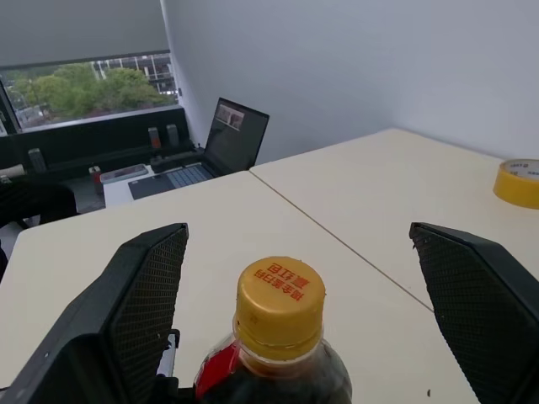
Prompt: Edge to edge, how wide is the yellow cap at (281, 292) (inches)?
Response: 1 in

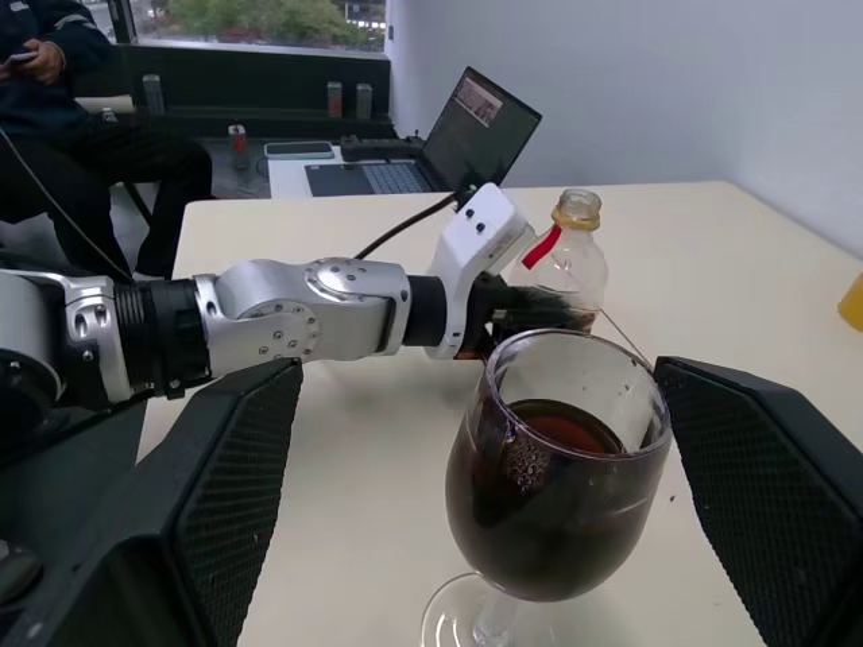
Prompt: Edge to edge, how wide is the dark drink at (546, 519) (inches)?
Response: 3 in

